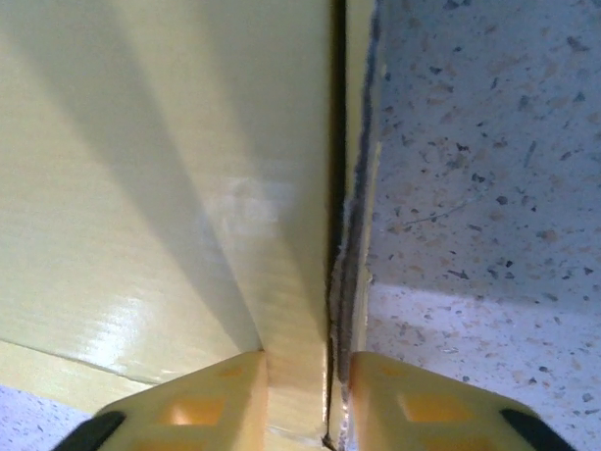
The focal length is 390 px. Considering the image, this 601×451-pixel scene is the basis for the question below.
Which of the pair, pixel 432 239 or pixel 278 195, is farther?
pixel 432 239

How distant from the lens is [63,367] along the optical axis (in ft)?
0.420

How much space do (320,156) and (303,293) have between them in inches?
1.18

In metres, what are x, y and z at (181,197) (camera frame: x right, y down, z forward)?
(-0.025, -0.006, 0.082)

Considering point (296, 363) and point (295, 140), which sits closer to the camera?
point (295, 140)

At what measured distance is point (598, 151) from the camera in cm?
7.8

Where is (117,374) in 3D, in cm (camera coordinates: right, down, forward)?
(-5.7, 4.6, 11.9)

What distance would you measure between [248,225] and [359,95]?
0.118 ft

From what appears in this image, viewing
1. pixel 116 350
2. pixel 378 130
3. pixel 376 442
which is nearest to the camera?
pixel 376 442

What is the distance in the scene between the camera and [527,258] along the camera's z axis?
93mm

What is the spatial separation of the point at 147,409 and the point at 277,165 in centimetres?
4.8

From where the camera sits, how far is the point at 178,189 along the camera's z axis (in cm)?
8.1

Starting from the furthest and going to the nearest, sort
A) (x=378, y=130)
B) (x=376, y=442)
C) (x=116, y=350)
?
(x=116, y=350) > (x=378, y=130) > (x=376, y=442)

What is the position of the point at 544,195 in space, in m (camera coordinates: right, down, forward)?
(0.055, -0.007, 0.085)

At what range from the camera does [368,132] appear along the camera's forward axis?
8.5cm

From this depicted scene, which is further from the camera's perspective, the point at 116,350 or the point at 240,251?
the point at 116,350

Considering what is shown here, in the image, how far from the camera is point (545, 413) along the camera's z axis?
0.112 metres

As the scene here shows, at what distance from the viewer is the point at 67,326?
0.378 ft

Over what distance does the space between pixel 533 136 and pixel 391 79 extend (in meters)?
0.033

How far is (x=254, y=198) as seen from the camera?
7.6 centimetres

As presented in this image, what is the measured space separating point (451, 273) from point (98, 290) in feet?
0.311

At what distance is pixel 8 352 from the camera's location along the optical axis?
13.5cm

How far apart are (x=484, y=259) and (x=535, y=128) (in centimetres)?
3.3
